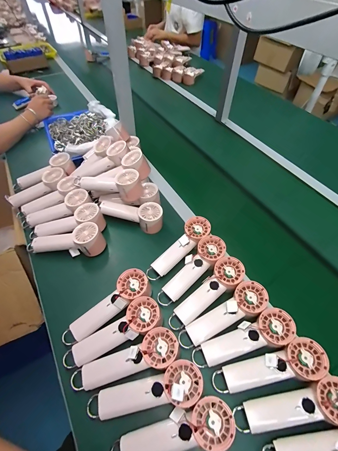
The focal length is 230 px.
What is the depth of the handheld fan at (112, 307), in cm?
46.5
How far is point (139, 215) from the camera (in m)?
0.59
